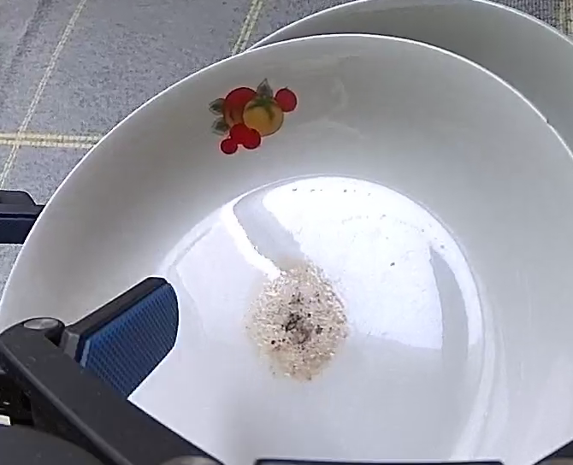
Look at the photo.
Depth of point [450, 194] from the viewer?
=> 5.6 in
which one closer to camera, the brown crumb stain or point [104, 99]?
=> the brown crumb stain
